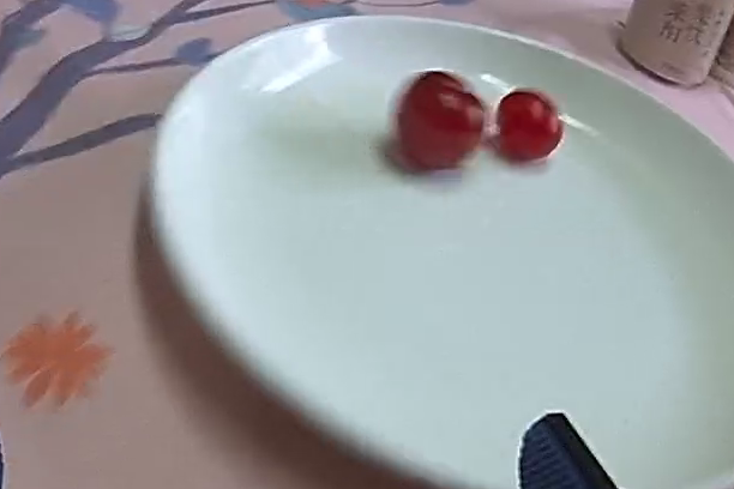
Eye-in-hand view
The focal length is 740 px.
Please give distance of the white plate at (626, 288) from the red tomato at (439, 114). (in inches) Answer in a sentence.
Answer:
The segment joining the white plate at (626, 288) and the red tomato at (439, 114) has a length of 4.0 in.
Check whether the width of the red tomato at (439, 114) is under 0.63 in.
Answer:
nope
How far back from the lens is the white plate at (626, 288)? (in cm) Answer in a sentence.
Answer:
The range from the camera to the white plate at (626, 288) is 26.1 cm.
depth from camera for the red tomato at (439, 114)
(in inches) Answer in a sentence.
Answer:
The red tomato at (439, 114) has a depth from the camera of 11.1 in.
